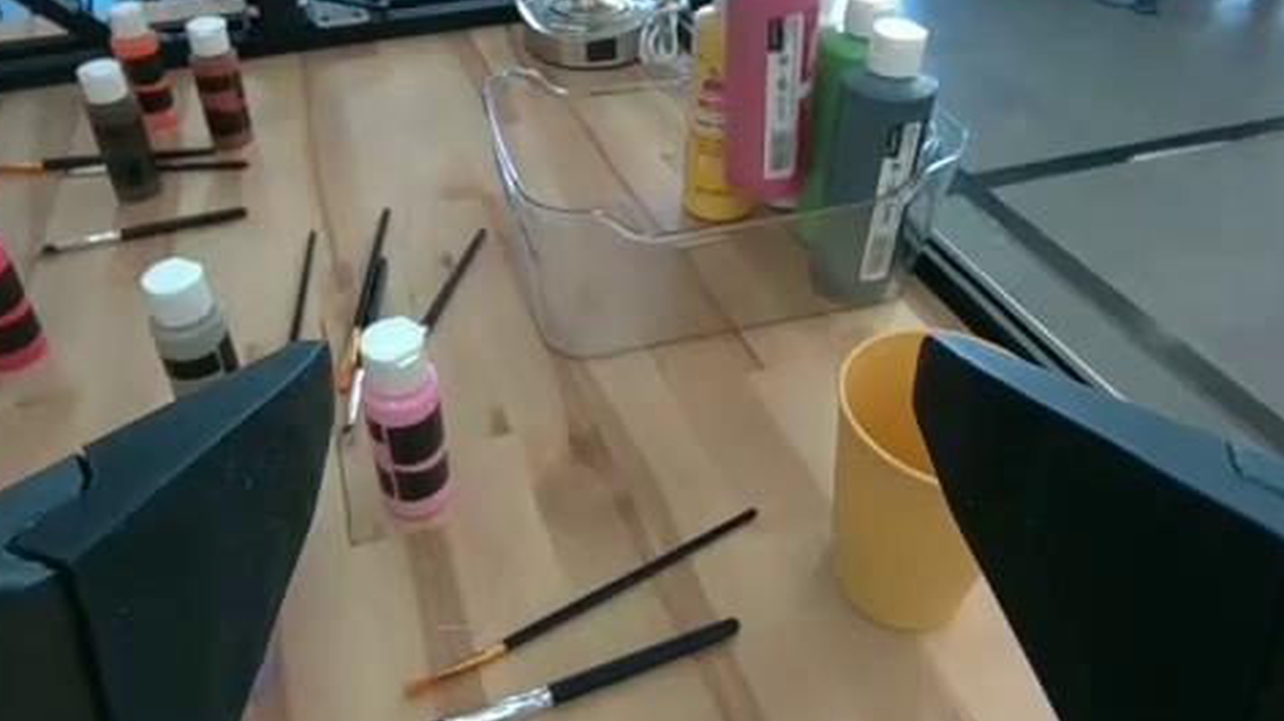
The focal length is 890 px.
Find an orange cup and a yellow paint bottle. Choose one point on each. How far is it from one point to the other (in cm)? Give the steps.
Orange cup: pixel (904, 561), depth ≈ 33.4 cm
Yellow paint bottle: pixel (716, 202), depth ≈ 58.1 cm
Offset across the image ≈ 14.8 cm
Depth offset = 58.1 - 33.4 = 24.7 cm
Distance = sqrt(offset across the image^2 + depth offset^2) = sqrt(14.8^2 + 24.7^2) = 28.8 cm
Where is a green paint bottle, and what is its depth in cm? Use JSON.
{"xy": [844, 44], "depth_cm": 49.5}
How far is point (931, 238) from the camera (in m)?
0.556
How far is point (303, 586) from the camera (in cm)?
38.3
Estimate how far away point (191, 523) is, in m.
0.073
